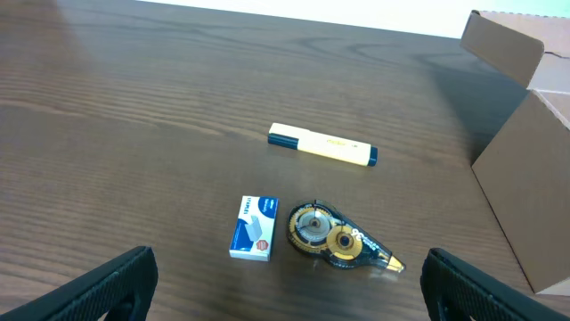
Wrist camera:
Which is further off, point (115, 248) or point (460, 173)?
point (460, 173)
What is the depth value of point (123, 46) in inches? Number only.
17.4
Please identify which of point (483, 115) and point (517, 255) is nearest the camera.
point (517, 255)
